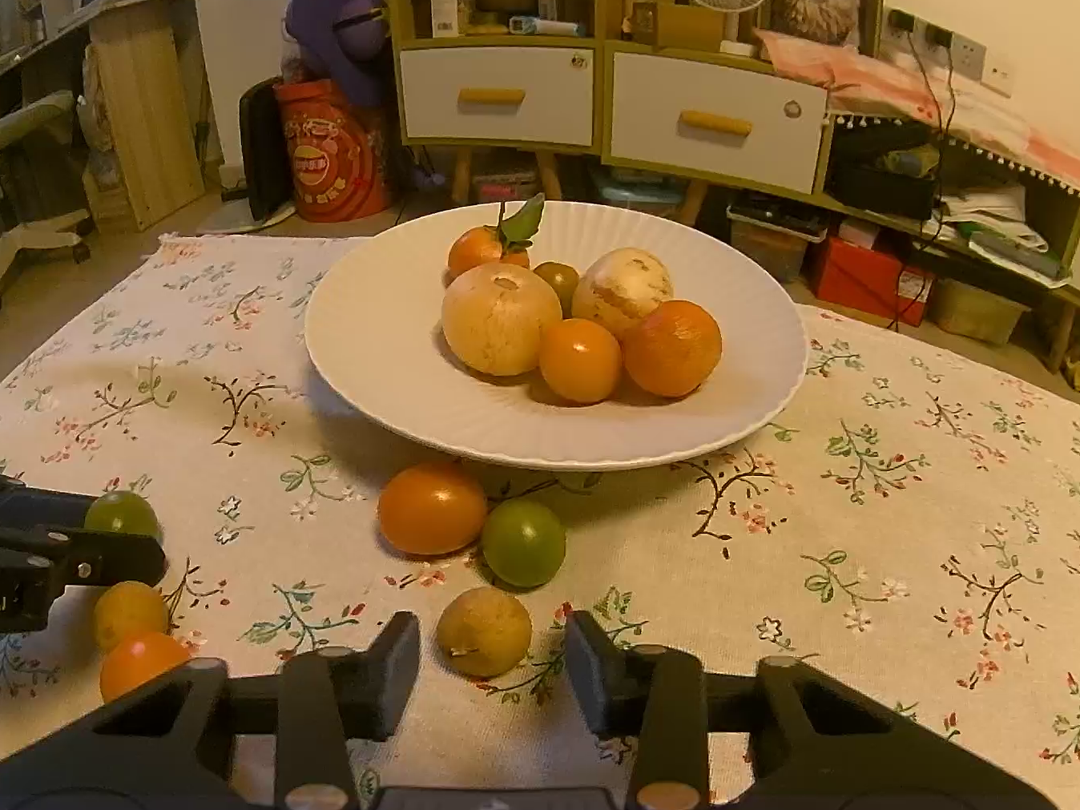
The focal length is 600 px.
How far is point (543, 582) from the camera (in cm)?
18.3
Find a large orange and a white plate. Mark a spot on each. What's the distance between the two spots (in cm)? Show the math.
Large orange: pixel (676, 346), depth ≈ 20.1 cm
White plate: pixel (373, 324), depth ≈ 24.9 cm
Gap in the image plane ≈ 11.8 cm
Depth gap = 24.9 - 20.1 = 4.8 cm
Total distance = √(gap in the image plane² + depth gap²) = √(11.8² + 4.8²) = 12.7 cm
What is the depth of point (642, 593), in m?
0.178
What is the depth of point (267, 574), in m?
0.196
